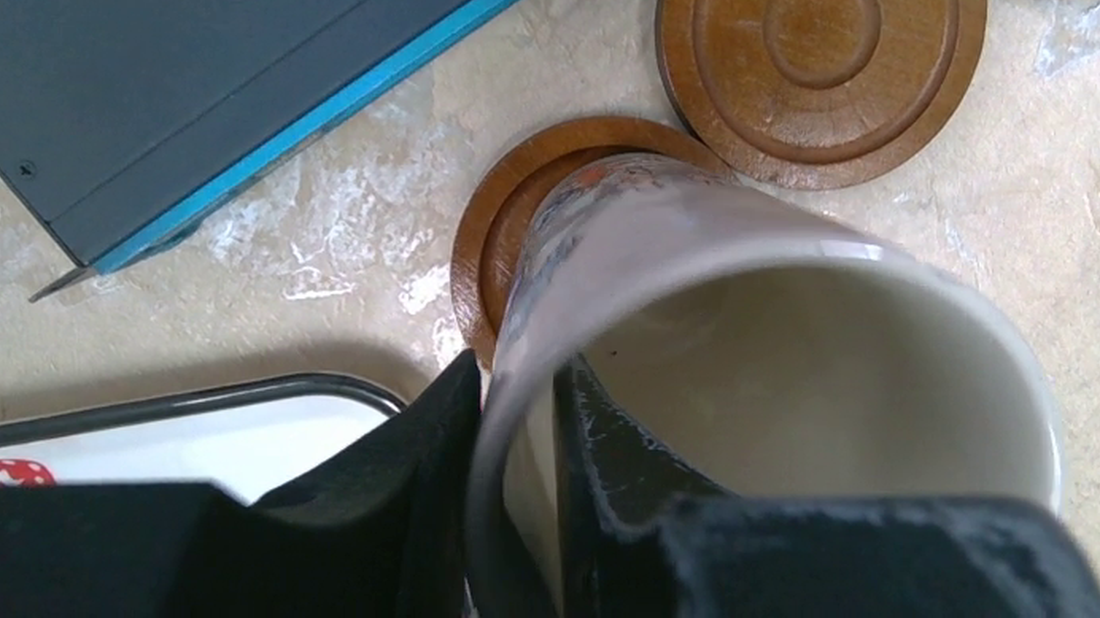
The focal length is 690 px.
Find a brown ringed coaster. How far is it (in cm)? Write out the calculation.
Pixel: (821, 23)
Opposite edges: (657, 22), (984, 22)
Apparent size = 984 - 657 = 327 px
True size ≈ 11.0 cm
Depth = focal length * true size / apparent size = 690 * 11.0 / 327 = 23.2 cm
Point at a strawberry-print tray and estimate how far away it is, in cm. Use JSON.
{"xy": [240, 436], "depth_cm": 24.5}
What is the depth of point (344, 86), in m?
0.187
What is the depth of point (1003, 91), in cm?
24.1
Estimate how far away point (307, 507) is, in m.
0.066
